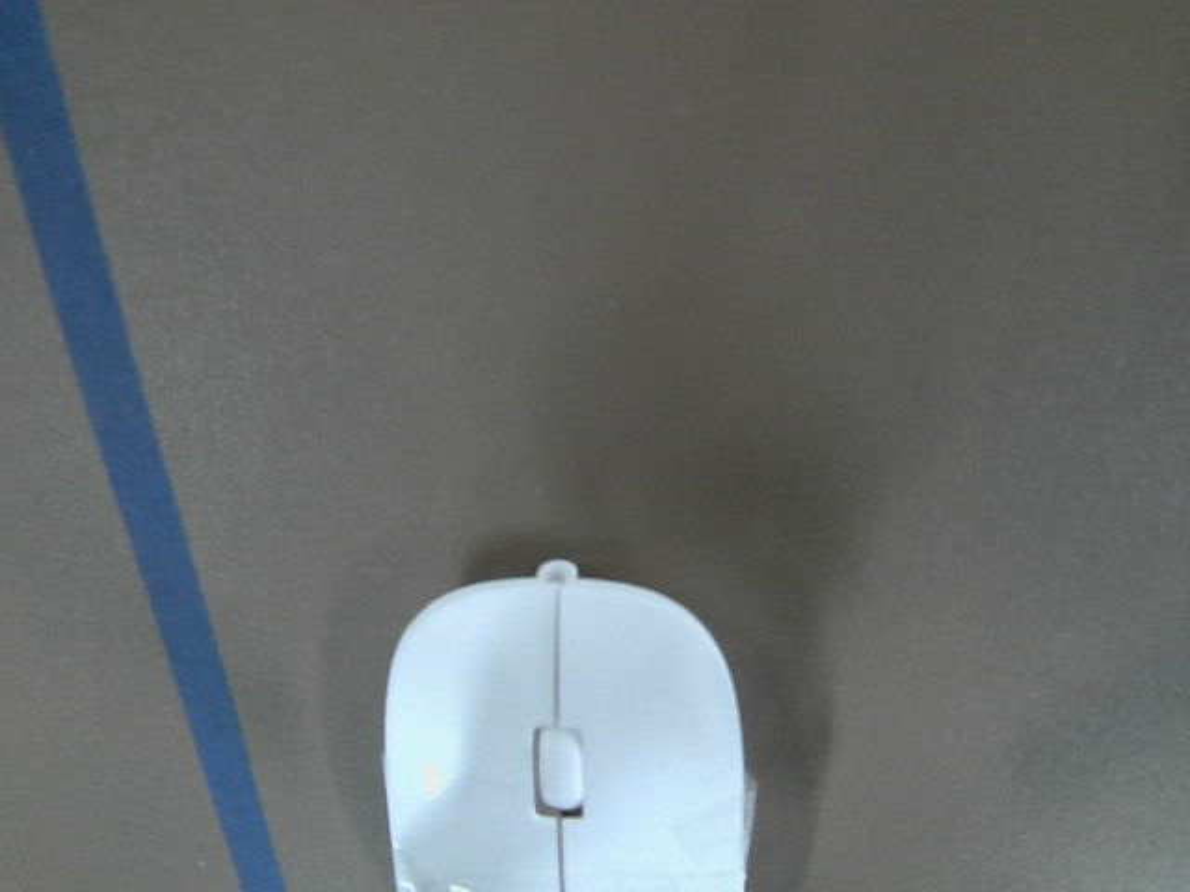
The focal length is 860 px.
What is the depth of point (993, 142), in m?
0.108
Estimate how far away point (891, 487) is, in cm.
13.3
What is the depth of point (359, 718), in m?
0.167
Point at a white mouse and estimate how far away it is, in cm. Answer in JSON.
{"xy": [564, 742], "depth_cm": 12.9}
